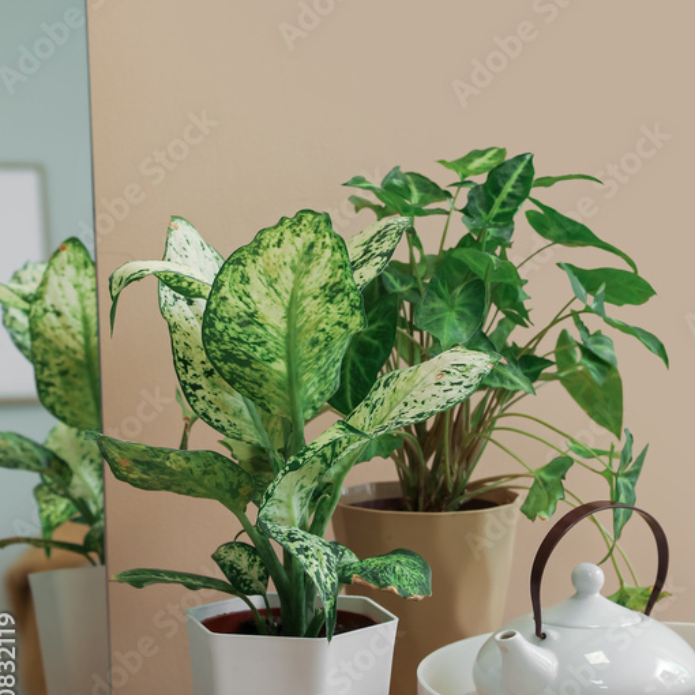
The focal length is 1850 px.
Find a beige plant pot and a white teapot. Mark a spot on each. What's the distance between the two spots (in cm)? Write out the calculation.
Beige plant pot: pixel (453, 568), depth ≈ 138.1 cm
White teapot: pixel (586, 652), depth ≈ 120.9 cm
Gap in the image plane ≈ 8.9 cm
Depth gap = 138.1 - 120.9 = 17.2 cm
Straight-line distance = sqrt(gap in the image plane^2 + depth gap^2) = sqrt(8.9^2 + 17.2^2) = 19.4 cm
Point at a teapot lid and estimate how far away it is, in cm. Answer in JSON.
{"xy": [589, 604], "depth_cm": 124.2}
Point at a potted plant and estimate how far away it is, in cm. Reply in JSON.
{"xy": [286, 500], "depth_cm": 120.9}
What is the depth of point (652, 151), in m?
1.728
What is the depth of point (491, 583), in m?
1.405
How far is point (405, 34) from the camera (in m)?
1.652
